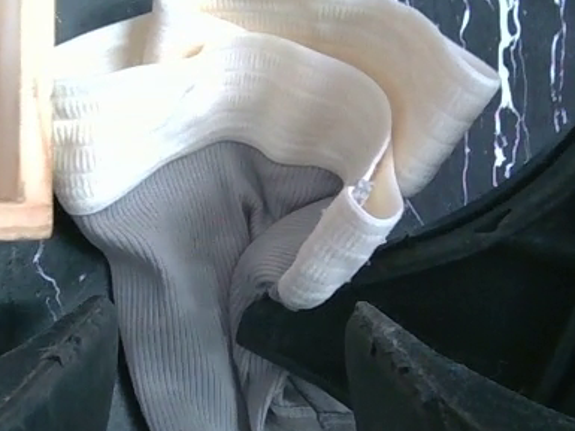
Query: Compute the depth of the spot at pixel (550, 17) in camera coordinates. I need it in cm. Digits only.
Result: 35.3
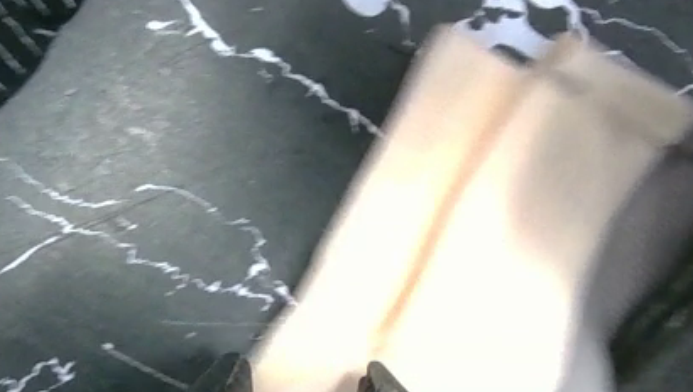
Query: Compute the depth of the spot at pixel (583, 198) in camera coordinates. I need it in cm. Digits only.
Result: 17.8
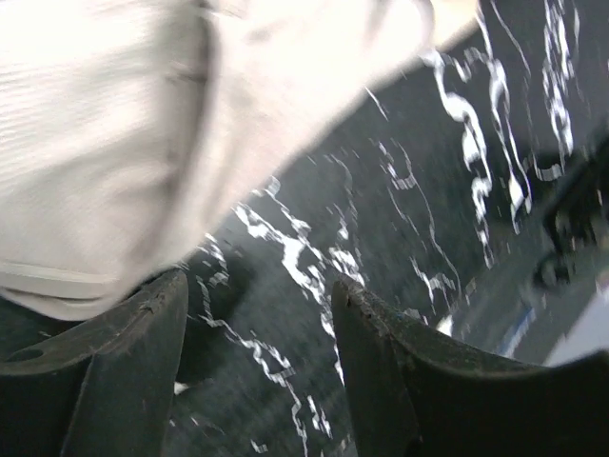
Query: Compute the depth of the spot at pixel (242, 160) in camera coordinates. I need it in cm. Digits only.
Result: 16.0
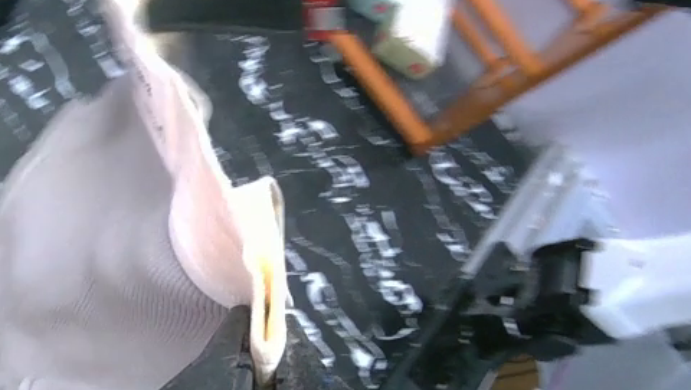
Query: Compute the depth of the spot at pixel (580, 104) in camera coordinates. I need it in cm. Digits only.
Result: 76.1
